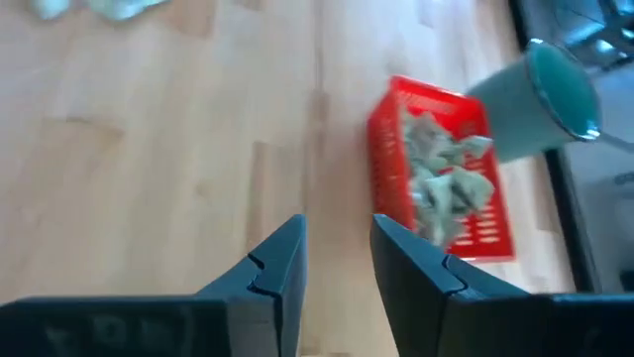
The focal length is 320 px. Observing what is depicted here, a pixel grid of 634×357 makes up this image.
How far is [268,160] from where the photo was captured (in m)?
0.26

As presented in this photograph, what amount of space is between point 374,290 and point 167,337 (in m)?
0.25

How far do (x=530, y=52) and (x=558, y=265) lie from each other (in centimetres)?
25.2

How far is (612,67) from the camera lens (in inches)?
116.71

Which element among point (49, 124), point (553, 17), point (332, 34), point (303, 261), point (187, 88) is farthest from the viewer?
point (553, 17)

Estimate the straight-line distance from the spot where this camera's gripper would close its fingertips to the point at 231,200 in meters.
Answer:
0.14

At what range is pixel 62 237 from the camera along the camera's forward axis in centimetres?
18.3

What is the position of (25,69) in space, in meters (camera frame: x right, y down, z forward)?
(-0.181, -0.067, 0.199)

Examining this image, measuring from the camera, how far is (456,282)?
6.5cm

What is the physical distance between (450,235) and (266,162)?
0.538 ft

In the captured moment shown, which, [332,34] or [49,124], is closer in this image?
[49,124]

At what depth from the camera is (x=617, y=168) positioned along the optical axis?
244.0 centimetres

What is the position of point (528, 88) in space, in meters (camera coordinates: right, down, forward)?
(0.197, -0.081, 0.296)

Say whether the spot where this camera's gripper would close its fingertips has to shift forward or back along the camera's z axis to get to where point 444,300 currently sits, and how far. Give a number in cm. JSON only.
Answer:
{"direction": "back", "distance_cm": 4.4}

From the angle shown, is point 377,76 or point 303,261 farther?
point 377,76

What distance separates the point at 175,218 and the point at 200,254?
0.03 m

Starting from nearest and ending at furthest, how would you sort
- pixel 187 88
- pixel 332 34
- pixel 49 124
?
pixel 49 124 → pixel 187 88 → pixel 332 34

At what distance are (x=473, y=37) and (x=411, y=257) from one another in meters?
0.47

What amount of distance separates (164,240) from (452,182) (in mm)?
223

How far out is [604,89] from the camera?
2.76m

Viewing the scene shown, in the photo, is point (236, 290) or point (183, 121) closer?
point (236, 290)

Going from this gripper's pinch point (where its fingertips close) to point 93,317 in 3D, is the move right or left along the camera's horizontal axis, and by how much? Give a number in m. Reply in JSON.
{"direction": "left", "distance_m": 0.035}

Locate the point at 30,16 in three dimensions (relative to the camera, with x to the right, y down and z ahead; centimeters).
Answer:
(-18.6, -10.5, 20.9)

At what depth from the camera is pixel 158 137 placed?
22.3cm

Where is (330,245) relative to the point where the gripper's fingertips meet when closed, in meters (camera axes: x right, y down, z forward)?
(0.002, 0.036, 0.149)

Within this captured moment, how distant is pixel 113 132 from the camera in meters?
0.21

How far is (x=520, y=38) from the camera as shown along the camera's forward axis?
0.50 metres
